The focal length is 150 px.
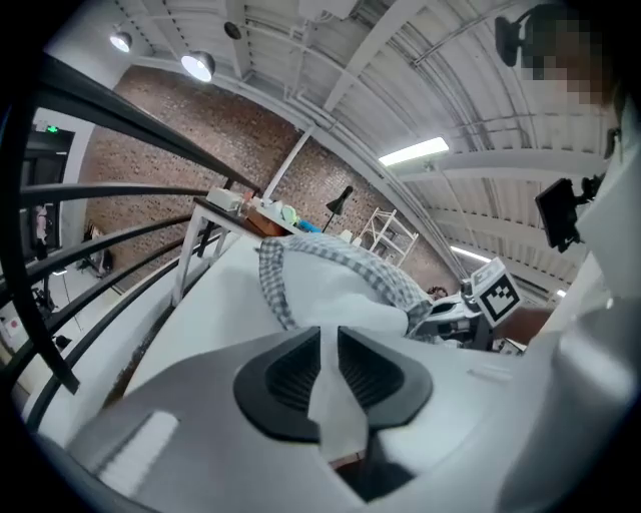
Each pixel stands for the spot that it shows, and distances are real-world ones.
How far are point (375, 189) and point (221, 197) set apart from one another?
3.286 metres

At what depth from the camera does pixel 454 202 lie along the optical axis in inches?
104.70

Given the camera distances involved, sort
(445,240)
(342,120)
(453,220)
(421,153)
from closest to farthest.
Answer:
(421,153)
(342,120)
(453,220)
(445,240)

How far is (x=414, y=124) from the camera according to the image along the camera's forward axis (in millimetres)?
1650

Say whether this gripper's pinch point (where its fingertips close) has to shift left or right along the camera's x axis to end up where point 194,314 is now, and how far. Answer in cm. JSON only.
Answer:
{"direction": "left", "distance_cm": 18.6}

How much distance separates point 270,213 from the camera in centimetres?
75.1

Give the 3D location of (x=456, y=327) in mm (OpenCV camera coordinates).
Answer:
(210, 118, 184)

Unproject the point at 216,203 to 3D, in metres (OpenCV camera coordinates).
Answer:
(-0.586, -0.269, 0.696)

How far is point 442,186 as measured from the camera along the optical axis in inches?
98.79

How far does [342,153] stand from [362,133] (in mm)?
576

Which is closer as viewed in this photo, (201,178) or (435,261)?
(201,178)

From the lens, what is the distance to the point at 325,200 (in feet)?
9.919

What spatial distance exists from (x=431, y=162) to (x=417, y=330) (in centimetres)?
241.1

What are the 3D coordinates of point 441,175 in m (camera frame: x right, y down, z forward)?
(1.794, -1.207, 1.855)

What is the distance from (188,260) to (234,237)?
5.172ft

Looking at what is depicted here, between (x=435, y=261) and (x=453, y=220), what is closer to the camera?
(x=453, y=220)

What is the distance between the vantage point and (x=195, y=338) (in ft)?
0.444

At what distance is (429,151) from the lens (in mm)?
1381

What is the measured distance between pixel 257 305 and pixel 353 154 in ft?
11.377

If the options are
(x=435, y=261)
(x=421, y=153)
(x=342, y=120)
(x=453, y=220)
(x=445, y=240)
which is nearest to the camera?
(x=421, y=153)

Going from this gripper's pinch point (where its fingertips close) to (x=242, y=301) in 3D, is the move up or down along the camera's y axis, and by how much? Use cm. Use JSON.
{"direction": "down", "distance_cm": 3.2}

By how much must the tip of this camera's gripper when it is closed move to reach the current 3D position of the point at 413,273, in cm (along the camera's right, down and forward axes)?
(275.5, 55.9, 425.1)

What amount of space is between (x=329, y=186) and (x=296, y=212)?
851 millimetres

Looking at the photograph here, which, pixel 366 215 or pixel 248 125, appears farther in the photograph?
pixel 366 215

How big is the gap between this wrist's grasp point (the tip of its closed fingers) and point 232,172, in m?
1.399

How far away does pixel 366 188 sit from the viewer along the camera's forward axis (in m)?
3.187

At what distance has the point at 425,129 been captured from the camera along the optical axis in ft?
5.286
